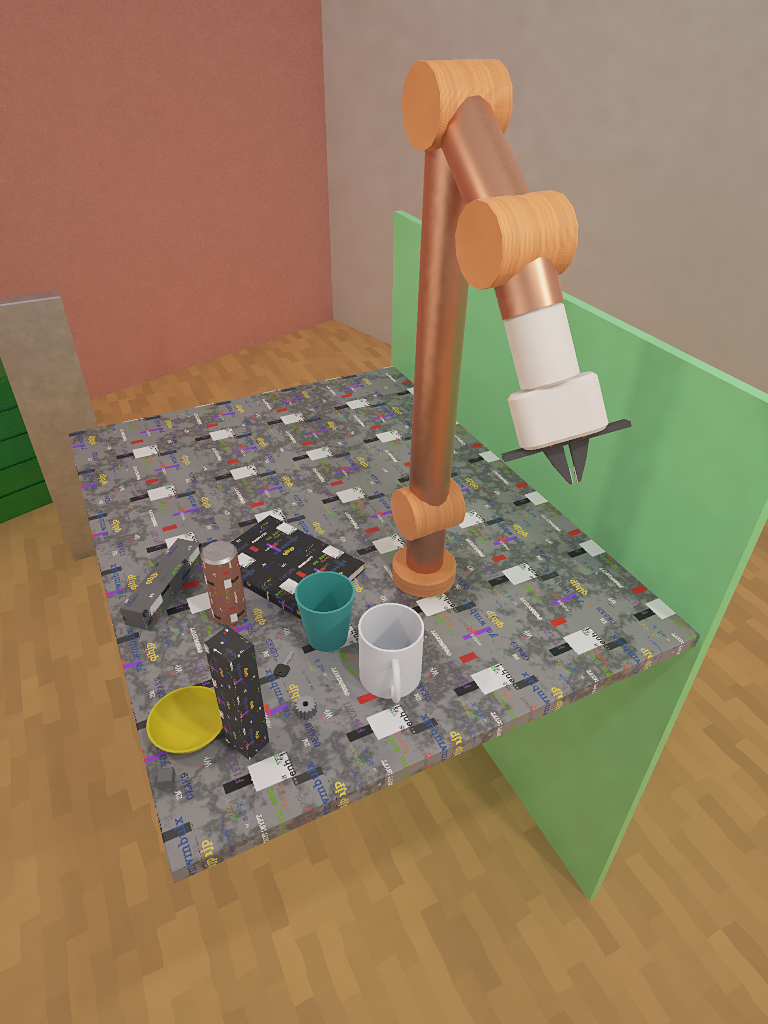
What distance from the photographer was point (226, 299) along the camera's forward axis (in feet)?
12.601

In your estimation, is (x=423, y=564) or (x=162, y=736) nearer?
(x=162, y=736)

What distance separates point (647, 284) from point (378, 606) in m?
2.423

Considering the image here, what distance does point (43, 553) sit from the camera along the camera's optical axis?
2.575m

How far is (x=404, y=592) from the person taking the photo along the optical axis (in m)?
1.117

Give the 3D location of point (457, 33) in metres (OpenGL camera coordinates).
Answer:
(0.325, 2.113, -2.967)

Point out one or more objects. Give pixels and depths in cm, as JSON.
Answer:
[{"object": "book", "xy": [286, 561], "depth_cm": 115.0}, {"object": "box", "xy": [238, 691], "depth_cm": 78.7}]

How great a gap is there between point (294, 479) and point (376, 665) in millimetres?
566

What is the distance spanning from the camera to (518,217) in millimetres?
619

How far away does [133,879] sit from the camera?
1.631m

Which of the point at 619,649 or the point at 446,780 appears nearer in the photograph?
the point at 619,649

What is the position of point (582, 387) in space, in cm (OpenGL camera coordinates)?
(19.7, 12.4, -66.7)

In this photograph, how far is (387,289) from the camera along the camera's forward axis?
13.019 ft

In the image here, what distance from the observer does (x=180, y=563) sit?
43.74 inches

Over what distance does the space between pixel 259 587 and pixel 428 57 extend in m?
3.044

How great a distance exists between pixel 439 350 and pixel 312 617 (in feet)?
1.340

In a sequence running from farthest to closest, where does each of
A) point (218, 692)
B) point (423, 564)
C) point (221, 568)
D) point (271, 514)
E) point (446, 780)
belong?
point (446, 780)
point (271, 514)
point (423, 564)
point (221, 568)
point (218, 692)

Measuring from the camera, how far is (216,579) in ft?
3.253
